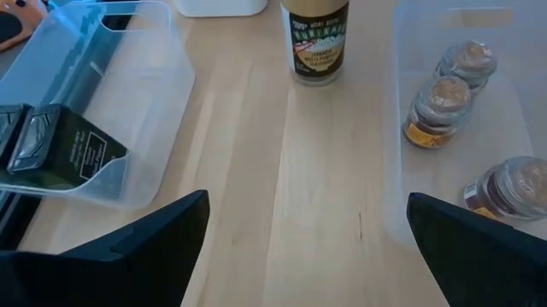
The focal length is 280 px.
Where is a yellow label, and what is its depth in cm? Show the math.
Location: (422, 139)
Opposite edges: (406, 131), (445, 144)
Span in pixels = √((445 − 406)² + (144 − 131)²) = 41 px
Physical span ≈ 3.3 cm
Depth = focal length × physical span / span in pixels = 280 × 3.3 / 41 = 22.5 cm
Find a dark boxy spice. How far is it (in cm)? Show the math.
Location: (65, 149)
Opposite edges: (40, 187), (86, 120)
Span in pixels = √((86 − 40)² + (187 − 120)²) = 81 px
Physical span ≈ 6.3 cm
Depth = focal length × physical span / span in pixels = 280 × 6.3 / 81 = 21.8 cm
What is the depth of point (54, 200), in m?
0.276
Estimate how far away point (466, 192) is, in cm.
22.0
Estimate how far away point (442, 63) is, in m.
0.228
